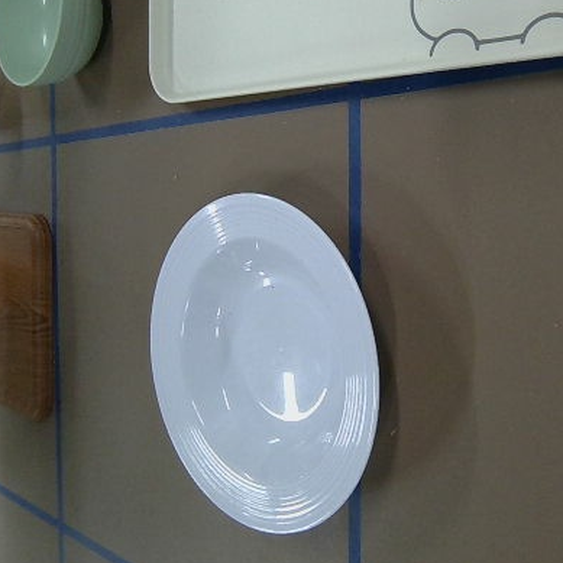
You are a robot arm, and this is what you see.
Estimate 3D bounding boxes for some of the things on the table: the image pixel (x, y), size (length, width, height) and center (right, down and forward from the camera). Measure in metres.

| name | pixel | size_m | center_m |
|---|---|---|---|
| white plate | [264, 348] | [0.218, 0.206, 0.034] | [-0.010, 0.052, 0.467] |

